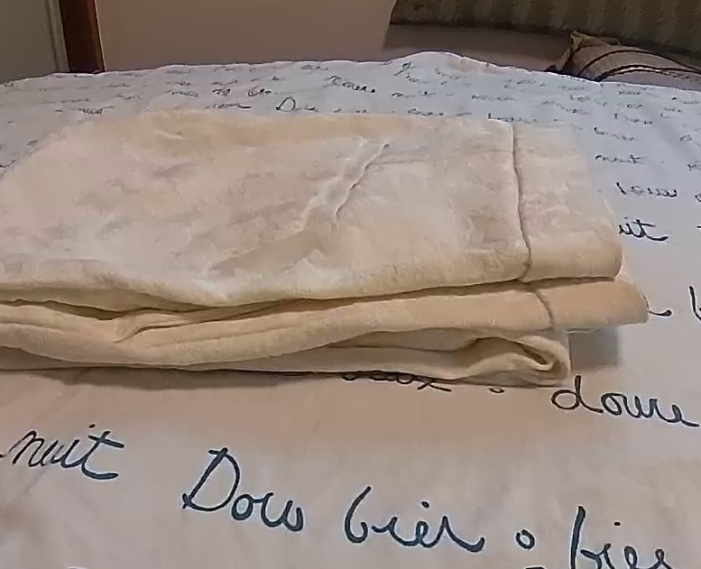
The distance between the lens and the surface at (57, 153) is 345 mm.
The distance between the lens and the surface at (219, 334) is 213 mm.
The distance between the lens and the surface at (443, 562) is 154 mm.
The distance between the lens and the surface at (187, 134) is 367 mm.
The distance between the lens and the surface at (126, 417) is 204 mm.
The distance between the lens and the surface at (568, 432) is 198 mm.
